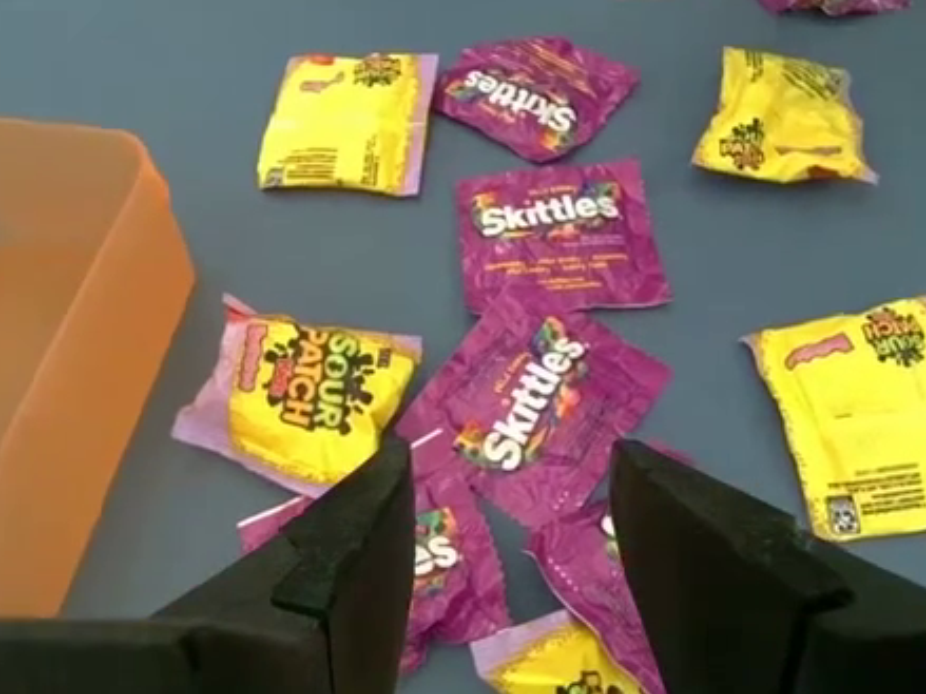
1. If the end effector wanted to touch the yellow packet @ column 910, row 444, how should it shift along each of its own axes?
15.0 cm right; 5.0 cm down; 11.4 cm forward.
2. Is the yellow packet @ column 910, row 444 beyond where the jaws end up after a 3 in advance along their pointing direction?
Yes.
